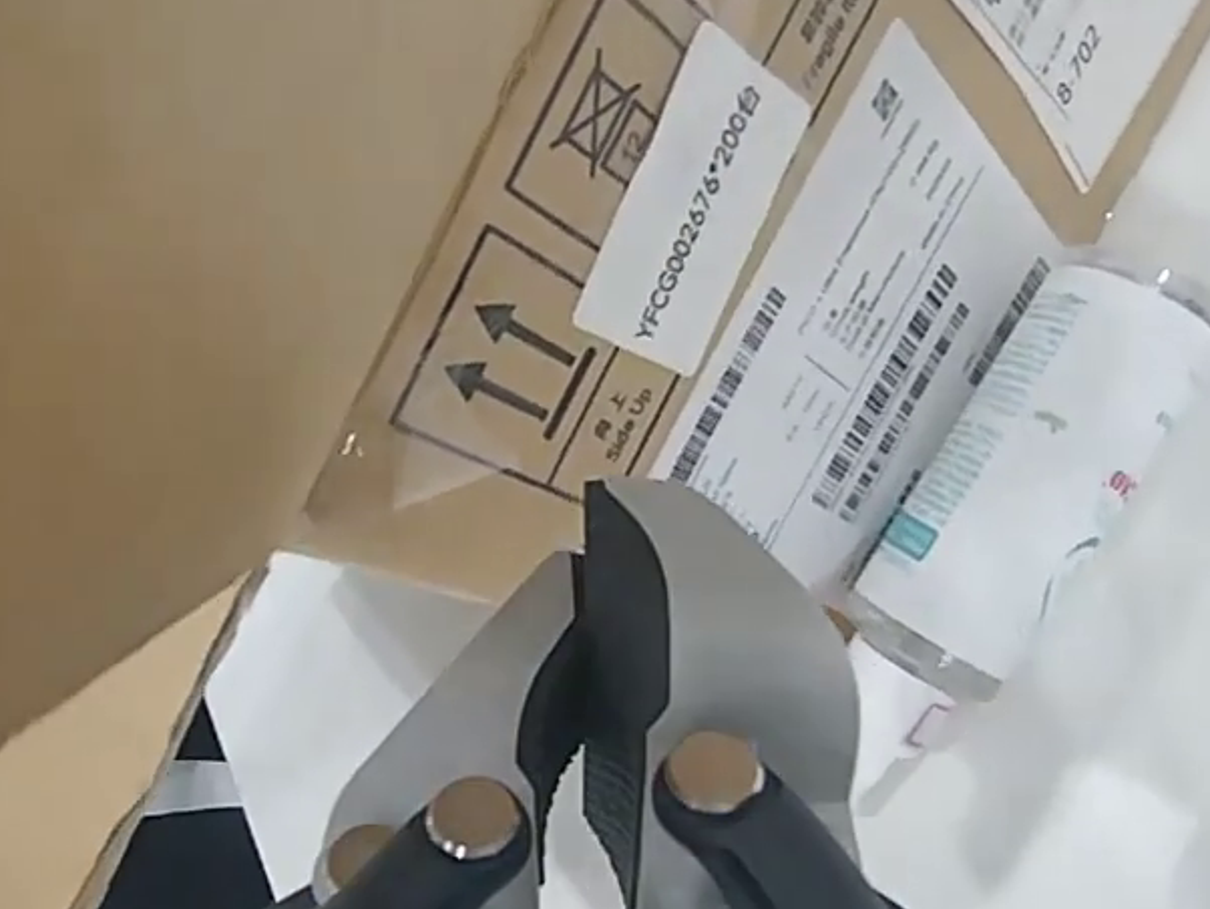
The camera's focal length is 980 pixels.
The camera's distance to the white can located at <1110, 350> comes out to 20.5 cm.
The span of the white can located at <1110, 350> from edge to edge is 3.9 cm.
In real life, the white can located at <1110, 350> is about 10.4 cm long.
